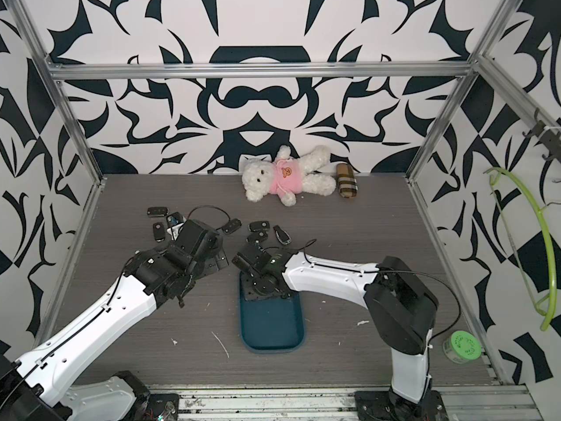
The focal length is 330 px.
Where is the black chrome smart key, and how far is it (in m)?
(282, 234), 1.051 m
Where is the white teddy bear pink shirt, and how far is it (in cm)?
(287, 176), 111.4 cm
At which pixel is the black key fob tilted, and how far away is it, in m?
(230, 226), 1.063 m
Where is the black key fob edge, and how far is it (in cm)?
(254, 226), 105.9 cm
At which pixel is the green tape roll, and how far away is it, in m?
(461, 347), 0.805 m
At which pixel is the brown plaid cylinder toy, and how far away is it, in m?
(347, 184), 1.150 m
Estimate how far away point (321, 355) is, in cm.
83.8
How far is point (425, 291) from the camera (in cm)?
52.9
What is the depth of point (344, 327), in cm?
88.3
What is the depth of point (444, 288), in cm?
49.4
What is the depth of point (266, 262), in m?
0.728
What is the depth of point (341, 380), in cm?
80.5
